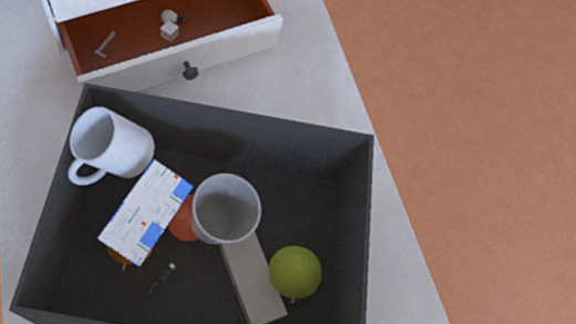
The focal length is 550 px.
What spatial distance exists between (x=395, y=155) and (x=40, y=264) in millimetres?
1547

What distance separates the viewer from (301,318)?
2.676 ft

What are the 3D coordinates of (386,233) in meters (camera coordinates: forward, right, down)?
(0.893, 0.152, 0.110)

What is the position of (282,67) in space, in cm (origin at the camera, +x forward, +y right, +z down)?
(98.2, -0.9, -17.0)

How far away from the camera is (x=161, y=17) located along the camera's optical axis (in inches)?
37.40

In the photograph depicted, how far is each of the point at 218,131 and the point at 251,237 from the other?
0.163 m

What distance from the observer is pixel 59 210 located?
2.284ft

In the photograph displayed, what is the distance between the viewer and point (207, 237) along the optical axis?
0.704 meters

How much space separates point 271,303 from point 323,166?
21.9 cm

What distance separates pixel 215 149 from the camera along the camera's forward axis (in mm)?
852

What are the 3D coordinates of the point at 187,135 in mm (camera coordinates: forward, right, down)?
(817, -152, -40)

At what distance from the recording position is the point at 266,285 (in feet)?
2.600

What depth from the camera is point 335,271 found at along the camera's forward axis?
0.832m

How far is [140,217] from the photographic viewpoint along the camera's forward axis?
680 millimetres

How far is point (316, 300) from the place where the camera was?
830 mm

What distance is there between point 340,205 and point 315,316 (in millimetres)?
168
